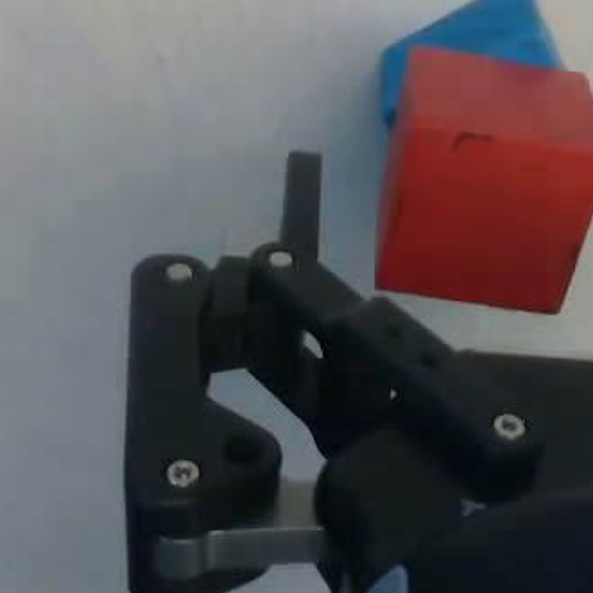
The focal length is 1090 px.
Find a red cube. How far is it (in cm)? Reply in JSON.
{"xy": [486, 176], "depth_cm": 25.1}
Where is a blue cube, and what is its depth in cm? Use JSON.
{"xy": [473, 42], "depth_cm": 31.1}
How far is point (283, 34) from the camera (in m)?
0.345
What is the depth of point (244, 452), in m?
0.156
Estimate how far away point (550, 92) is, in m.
0.271
